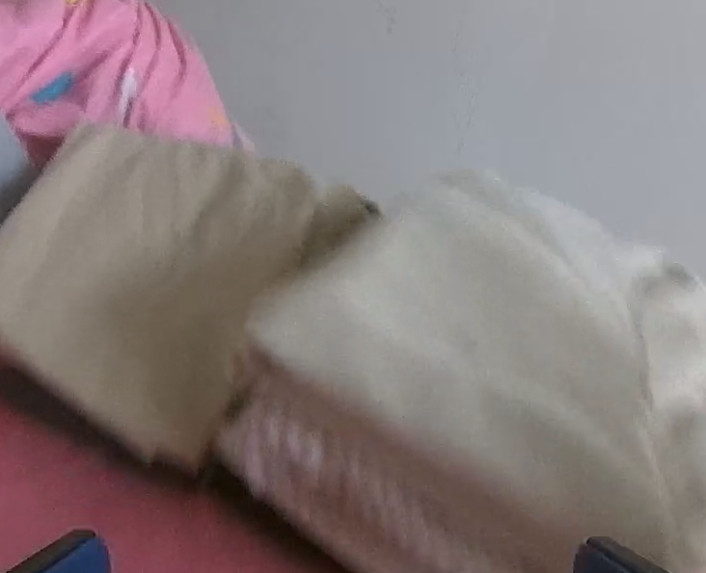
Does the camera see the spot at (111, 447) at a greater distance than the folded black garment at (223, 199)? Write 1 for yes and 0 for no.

Not visible.

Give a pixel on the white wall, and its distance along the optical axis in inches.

(627, 27), 44.7 in

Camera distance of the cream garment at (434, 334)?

14.1 in.

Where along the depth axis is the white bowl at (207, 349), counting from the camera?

No white bowl visible.

